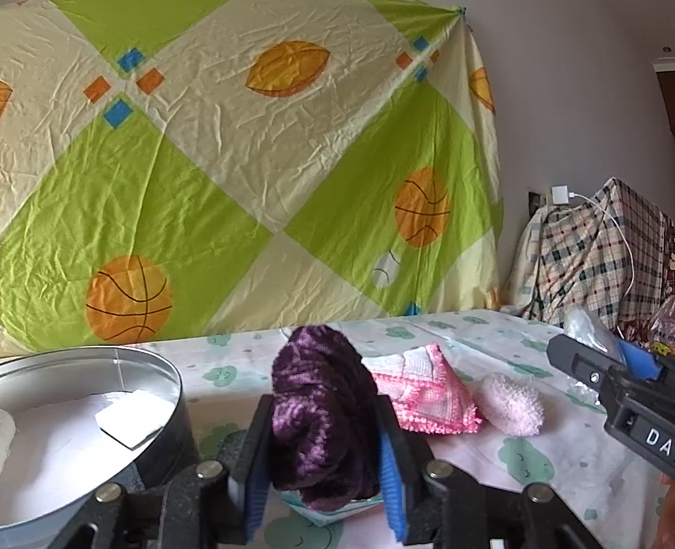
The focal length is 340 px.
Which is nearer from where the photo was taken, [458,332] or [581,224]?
[458,332]

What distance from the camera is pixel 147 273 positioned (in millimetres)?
460

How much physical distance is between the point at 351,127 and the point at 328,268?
0.257 metres

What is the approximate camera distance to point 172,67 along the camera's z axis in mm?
426

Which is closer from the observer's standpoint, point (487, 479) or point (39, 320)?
point (487, 479)

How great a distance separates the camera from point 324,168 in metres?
0.554

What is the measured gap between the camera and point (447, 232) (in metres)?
0.685

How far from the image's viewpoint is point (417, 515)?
0.058 metres

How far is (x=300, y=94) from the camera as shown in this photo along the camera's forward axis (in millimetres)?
520

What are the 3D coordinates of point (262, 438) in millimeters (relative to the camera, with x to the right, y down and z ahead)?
(-20, 43, 82)

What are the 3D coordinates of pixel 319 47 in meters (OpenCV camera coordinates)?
(-0.027, -0.419, 0.522)

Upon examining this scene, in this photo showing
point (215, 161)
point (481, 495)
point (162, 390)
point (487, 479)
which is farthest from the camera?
point (215, 161)

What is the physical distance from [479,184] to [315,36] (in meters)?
0.445

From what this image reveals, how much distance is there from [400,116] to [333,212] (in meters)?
0.241

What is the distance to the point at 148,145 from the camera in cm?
43.1

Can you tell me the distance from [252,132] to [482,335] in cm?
50.0

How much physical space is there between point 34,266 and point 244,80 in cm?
44.4

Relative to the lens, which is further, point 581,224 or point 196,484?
point 581,224

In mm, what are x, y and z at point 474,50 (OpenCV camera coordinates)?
(340, -570, 665)

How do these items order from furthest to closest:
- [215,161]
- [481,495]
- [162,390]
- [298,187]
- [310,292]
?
[310,292]
[298,187]
[215,161]
[162,390]
[481,495]

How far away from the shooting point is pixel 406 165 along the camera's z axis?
25.00 inches

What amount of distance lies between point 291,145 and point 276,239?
0.521 ft

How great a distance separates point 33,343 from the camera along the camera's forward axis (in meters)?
0.387
